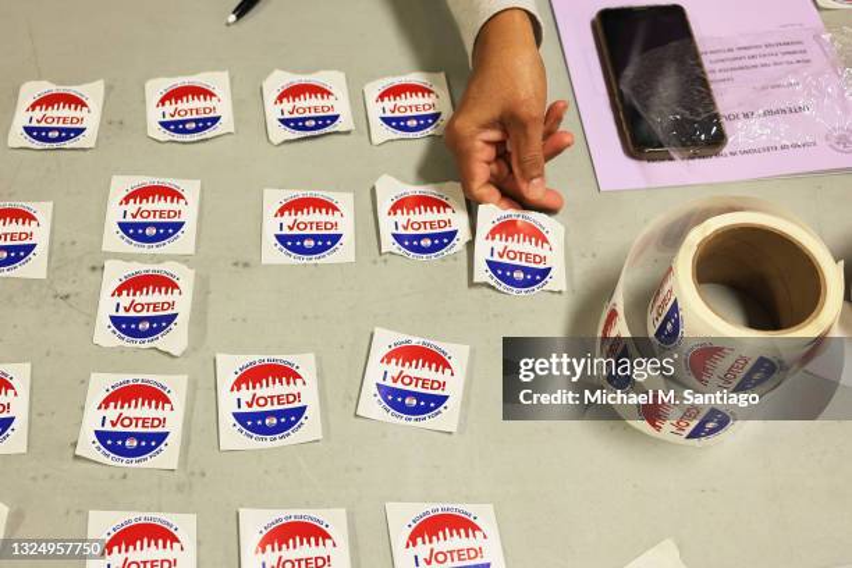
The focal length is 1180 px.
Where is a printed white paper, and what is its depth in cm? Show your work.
Position in the image: (414, 382)
Edge pixels: (365, 372), (462, 391)
Apparent span = sqrt((462 - 365)**2 + (391 - 372)**2) = 99 px
Real span ~ 6.3 cm
Distance = focal length * real span / apparent span = 1180 * 6.3 / 99 = 75.1 cm
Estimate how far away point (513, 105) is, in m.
0.78
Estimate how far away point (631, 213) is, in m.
0.81
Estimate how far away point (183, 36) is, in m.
0.87
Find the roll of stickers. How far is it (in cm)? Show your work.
Position in the image: (702, 323)
Edge pixels: (618, 412), (799, 223)
Apparent span = sqrt((799 - 618)**2 + (412 - 223)**2) = 262 px
Real span ~ 15.2 cm
Distance = focal length * real span / apparent span = 1180 * 15.2 / 262 = 68.5 cm
